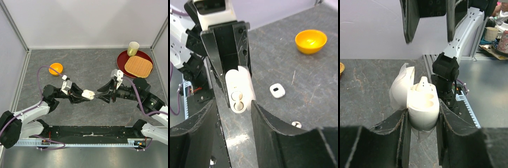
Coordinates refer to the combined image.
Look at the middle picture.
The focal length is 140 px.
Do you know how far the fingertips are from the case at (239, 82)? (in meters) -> 0.059
